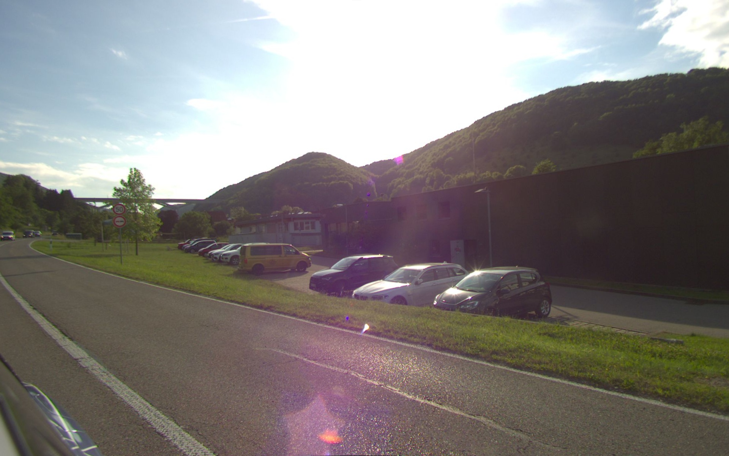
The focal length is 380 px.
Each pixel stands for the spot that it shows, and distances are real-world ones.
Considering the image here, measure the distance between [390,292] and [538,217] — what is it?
538 inches

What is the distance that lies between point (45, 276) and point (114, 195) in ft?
75.8

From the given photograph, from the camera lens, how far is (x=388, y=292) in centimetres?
1174

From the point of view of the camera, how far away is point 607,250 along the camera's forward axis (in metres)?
18.5

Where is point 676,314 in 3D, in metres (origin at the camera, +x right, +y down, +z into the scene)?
(9.55, 2.56, 11.42)

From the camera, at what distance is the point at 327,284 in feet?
51.4

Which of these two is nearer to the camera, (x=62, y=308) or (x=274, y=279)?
(x=62, y=308)

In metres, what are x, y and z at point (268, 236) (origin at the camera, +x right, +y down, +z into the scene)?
(-16.89, 1.88, 70.80)

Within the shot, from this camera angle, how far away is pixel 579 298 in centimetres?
1453

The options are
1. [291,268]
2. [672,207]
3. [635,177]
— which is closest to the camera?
[672,207]

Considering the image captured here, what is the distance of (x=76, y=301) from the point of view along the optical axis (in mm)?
8492

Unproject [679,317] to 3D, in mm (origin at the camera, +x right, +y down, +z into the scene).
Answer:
(9183, 2526, 10870)

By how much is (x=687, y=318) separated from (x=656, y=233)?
7584mm

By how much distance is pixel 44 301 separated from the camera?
852cm

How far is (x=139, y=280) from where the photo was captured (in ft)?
42.5

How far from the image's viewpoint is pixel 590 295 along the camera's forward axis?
15.1 meters

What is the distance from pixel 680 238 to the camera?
16.1m

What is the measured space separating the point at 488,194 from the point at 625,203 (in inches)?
251

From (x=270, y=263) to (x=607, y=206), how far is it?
19.3 m

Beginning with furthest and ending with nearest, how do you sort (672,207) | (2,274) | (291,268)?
1. (291,268)
2. (672,207)
3. (2,274)

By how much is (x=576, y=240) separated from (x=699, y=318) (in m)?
9.43

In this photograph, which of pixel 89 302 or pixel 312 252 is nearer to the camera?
pixel 89 302

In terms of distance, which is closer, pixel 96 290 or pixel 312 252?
pixel 96 290
